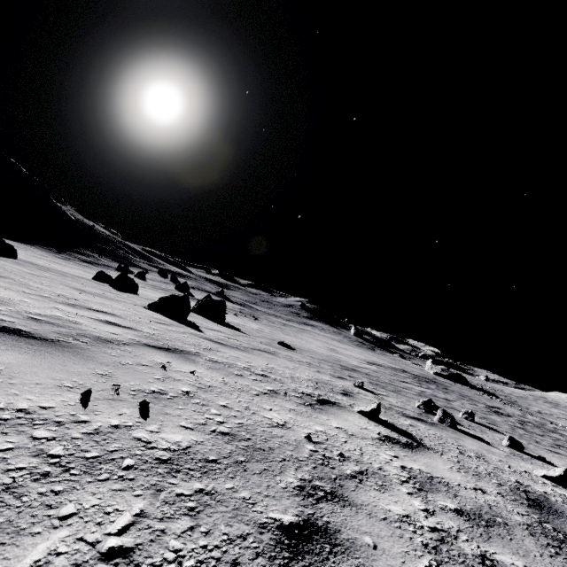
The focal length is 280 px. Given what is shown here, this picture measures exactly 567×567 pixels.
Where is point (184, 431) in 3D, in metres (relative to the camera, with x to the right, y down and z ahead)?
(-0.58, 0.87, 1.68)

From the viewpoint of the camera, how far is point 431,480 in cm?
219

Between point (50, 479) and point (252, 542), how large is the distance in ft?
2.46

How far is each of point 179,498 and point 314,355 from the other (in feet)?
40.7

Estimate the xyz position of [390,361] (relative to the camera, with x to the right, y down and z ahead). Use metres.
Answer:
(13.82, 10.15, 36.69)

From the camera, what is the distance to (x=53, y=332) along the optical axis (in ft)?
9.04

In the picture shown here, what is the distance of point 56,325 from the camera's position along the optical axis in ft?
9.99

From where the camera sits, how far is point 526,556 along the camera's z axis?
1522 millimetres

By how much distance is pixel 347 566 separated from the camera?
3.46 feet

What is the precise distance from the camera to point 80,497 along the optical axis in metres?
0.97

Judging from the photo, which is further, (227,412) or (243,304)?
(243,304)

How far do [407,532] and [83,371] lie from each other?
2246mm

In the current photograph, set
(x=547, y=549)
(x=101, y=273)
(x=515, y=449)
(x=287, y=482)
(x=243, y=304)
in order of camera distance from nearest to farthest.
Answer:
(x=287, y=482), (x=547, y=549), (x=515, y=449), (x=101, y=273), (x=243, y=304)

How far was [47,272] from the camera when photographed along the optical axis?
973 cm

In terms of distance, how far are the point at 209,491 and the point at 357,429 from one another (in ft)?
7.08

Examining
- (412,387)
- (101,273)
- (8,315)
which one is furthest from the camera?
(101,273)

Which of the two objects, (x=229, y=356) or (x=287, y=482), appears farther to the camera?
(x=229, y=356)

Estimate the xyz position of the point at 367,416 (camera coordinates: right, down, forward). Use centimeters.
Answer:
(110, 176, 374)

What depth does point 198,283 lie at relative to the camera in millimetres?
57844

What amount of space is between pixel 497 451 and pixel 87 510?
5.66 m

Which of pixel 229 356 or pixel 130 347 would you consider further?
pixel 229 356

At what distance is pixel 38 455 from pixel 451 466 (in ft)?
10.7

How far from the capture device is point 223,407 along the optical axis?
7.47ft
